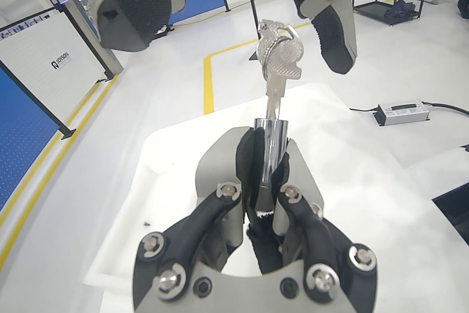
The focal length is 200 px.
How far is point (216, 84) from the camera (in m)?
2.193
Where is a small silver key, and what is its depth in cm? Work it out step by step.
Position in the image: (278, 52)
Endpoints: (273, 119), (282, 23)
Size in the image = sqrt((282 - 273)**2 + (119 - 23)**2) = 96 px
Physical size ~ 4.9 cm
Distance from the camera = focal length * physical size / size in the image = 200 * 4.9 / 96 = 10.2 cm
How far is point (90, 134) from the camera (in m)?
2.146
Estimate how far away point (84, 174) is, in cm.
165.5
